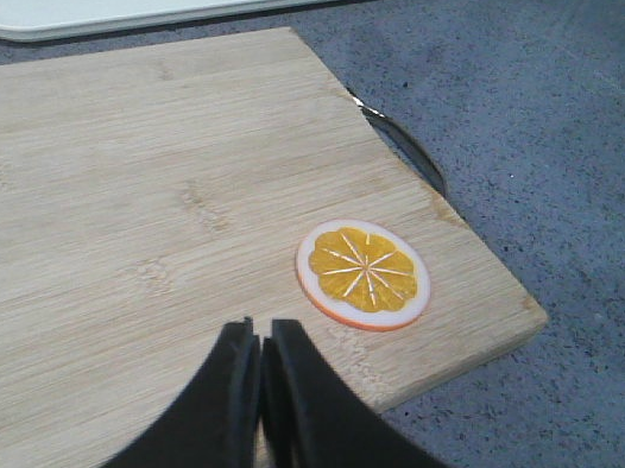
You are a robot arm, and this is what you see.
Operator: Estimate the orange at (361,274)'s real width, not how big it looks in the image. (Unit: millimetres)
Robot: 58 millimetres.
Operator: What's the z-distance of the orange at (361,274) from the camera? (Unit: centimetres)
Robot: 24.8 centimetres.
